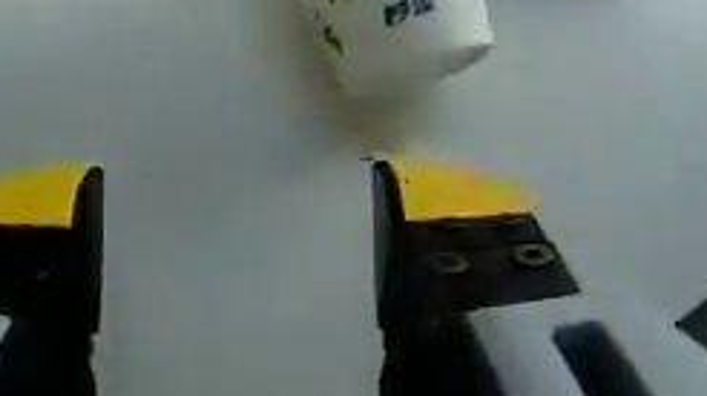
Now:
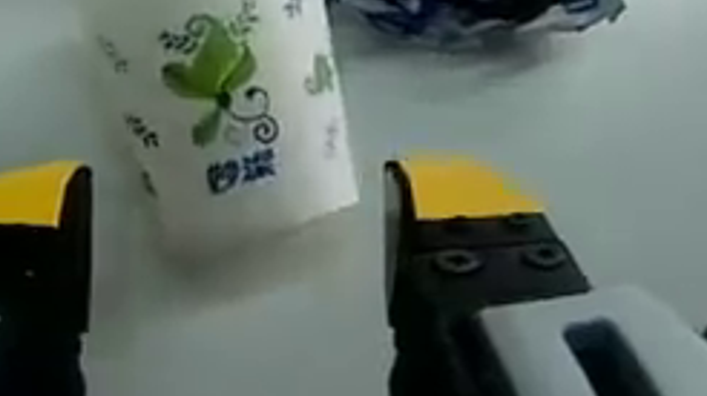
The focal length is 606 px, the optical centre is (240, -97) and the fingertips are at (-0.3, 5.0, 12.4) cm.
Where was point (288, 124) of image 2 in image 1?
out of view
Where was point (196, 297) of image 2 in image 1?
[359, 151]
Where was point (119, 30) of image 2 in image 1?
out of view
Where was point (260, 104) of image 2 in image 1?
out of view
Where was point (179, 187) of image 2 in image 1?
[363, 27]
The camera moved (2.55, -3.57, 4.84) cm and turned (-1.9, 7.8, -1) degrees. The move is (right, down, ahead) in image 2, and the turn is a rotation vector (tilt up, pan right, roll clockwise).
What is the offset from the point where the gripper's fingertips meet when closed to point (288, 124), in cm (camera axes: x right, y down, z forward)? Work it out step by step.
Match in image 1: out of view, so can't triangulate
Depth by eye ≈ 13.5 cm
Right of the camera ≈ 1.1 cm
Down from the camera ≈ 5.2 cm
Offset = (right, down, depth) − fingertips = (1.1, 5.2, 13.5) − (-0.3, 5.0, 12.4) = (1.4, 0.2, 1.1) cm
Is that point where the fingertips would close? maybe
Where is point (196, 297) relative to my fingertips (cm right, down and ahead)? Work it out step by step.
Match in image 1: (359, 151)
Lens distortion: too large to triangulate
Depth by eye ≈ 15.1 cm
Right of the camera ≈ -1.3 cm
Down from the camera ≈ 11.6 cm
Offset = (right, down, depth) − fingertips = (-1.3, 11.6, 15.1) − (-0.3, 5.0, 12.4) = (-1.0, 6.6, 2.7) cm
Is that point where the fingertips would close? no
